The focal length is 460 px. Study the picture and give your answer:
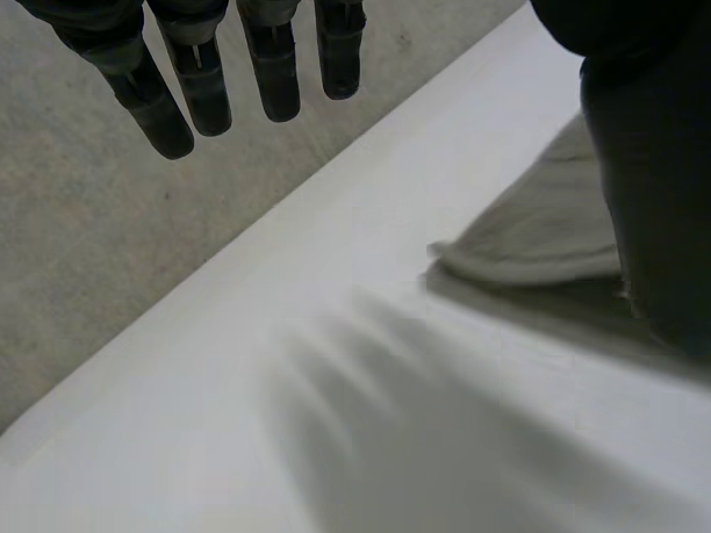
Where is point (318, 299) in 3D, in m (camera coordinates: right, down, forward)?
(-0.030, 0.027, 0.377)

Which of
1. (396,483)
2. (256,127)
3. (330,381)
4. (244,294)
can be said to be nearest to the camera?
(396,483)

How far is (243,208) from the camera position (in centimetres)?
63.4

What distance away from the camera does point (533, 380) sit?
0.663 feet

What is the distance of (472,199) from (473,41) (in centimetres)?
51.3

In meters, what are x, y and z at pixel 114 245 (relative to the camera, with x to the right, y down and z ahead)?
(-0.304, -0.026, 0.570)

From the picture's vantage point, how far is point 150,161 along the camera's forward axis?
56.9cm

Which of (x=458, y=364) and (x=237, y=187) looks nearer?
(x=458, y=364)

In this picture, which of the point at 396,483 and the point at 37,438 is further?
the point at 37,438

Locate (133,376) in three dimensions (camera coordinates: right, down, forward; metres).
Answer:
(-0.224, 0.111, 0.455)

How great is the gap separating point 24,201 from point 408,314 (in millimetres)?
483

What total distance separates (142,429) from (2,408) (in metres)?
0.322

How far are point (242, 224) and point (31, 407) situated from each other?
347mm

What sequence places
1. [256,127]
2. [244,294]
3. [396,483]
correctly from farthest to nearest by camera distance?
[256,127], [244,294], [396,483]

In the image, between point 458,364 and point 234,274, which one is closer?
point 458,364

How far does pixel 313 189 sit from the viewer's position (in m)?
0.608

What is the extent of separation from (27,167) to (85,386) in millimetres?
257

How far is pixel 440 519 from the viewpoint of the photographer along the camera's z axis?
0.175 m

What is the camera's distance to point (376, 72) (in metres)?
0.685

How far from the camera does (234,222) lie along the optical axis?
63.2 cm

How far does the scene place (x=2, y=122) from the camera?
494 millimetres

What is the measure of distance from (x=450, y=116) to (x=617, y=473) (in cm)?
45.2

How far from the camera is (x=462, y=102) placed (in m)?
0.549
